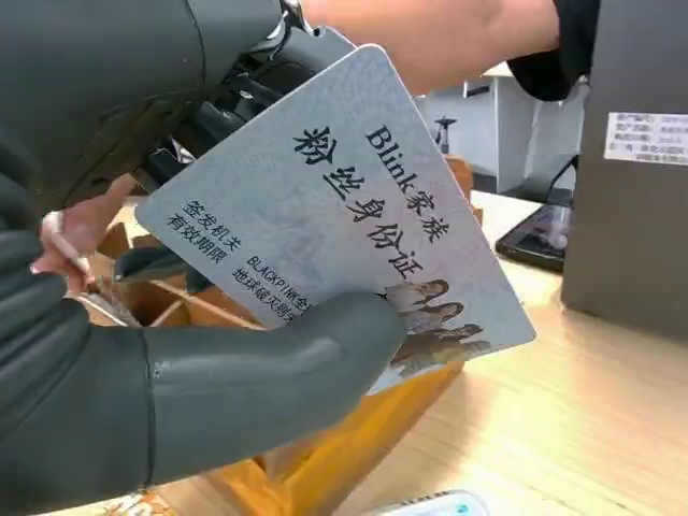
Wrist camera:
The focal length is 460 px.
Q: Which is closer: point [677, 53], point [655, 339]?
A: Point [677, 53].
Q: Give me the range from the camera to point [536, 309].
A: 39.0 cm.
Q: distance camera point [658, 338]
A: 33.8 cm.
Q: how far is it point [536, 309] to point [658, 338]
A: 9.4 cm.
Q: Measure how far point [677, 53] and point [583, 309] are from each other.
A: 20.1 cm.
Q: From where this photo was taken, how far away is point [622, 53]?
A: 26.8 cm.
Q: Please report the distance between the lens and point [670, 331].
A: 33.0 cm.
